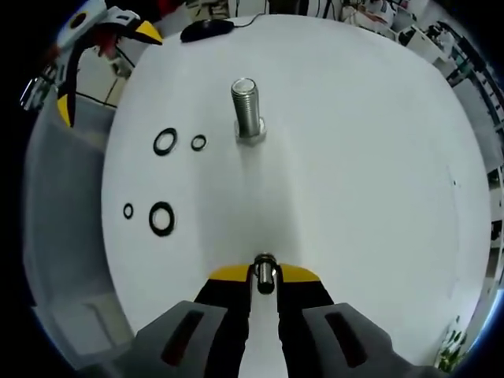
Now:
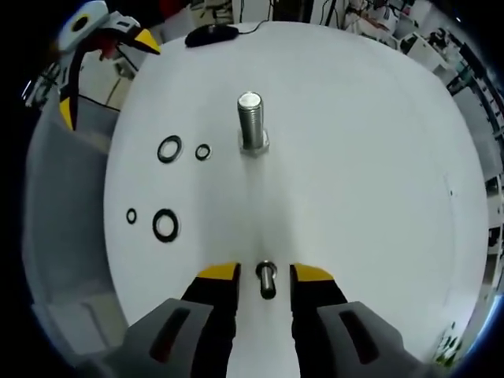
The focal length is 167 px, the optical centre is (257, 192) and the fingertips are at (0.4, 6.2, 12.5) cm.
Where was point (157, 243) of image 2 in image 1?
[154, 237]
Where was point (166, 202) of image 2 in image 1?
[162, 195]
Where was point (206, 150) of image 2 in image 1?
[202, 140]
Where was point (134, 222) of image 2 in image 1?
[131, 217]
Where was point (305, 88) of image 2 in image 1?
[303, 77]
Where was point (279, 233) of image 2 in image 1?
[277, 225]
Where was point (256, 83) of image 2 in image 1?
[253, 74]
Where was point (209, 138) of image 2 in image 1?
[205, 129]
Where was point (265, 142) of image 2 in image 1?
[262, 130]
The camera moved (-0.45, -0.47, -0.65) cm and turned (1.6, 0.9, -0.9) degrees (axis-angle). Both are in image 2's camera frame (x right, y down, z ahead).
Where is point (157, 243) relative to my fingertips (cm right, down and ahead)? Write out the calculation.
Same point in image 1: (154, 237)
Lens distortion: too large to triangulate
Estimated depth ≈ 14.9 cm
Right of the camera ≈ -10.6 cm
Down from the camera ≈ 5.4 cm
From the fingertips = (right, down, depth) - fingertips = (-10.6, 5.4, 14.9) - (0.4, 6.2, 12.5) = (-11.0, -0.8, 2.4) cm
Between the fingers? no
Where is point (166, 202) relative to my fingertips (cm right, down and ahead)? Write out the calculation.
Same point in image 1: (162, 195)
Lens distortion: too large to triangulate
Estimated depth ≈ 15.8 cm
Right of the camera ≈ -9.6 cm
Down from the camera ≈ 1.1 cm
From the fingertips = (right, down, depth) - fingertips = (-9.6, 1.1, 15.8) - (0.4, 6.2, 12.5) = (-10.0, -5.1, 3.3) cm
Between the fingers? no
